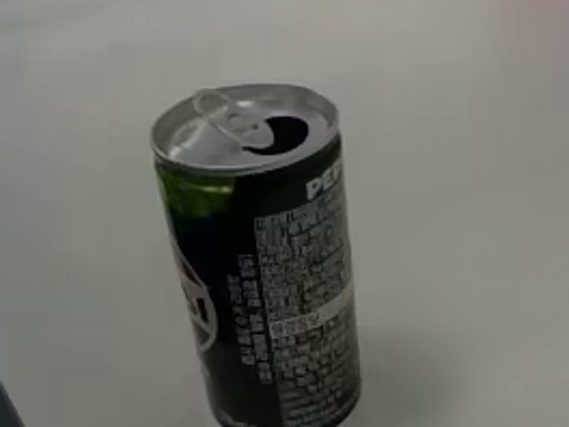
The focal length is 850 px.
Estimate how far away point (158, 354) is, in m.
0.31
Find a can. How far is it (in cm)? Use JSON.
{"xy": [259, 272], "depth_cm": 23.1}
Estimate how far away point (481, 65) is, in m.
0.51
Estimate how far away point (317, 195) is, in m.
0.23
